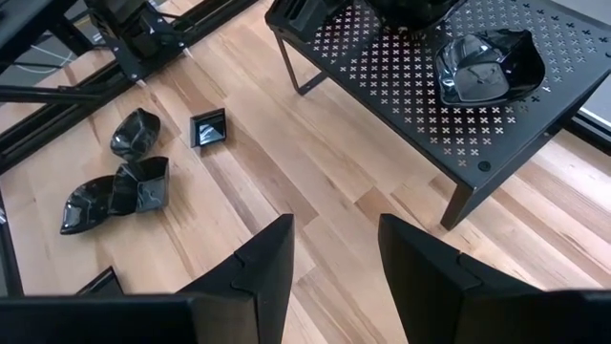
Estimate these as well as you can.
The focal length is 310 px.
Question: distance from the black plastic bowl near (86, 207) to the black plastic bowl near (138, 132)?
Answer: Approximately 13.9 centimeters.

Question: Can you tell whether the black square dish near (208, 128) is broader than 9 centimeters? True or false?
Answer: False.

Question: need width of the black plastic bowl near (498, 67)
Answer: Approximately 8.9 centimeters.

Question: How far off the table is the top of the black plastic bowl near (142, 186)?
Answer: Approximately 2.8 centimeters.

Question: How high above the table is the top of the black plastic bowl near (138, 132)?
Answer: Approximately 3.3 centimeters.

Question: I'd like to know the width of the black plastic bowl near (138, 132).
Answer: Approximately 8.9 centimeters.

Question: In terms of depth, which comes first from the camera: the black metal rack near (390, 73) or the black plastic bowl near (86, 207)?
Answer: The black metal rack.

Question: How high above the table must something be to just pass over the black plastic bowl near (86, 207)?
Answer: Approximately 2.7 centimeters.

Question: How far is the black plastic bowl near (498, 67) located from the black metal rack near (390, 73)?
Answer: Approximately 10.0 centimeters.

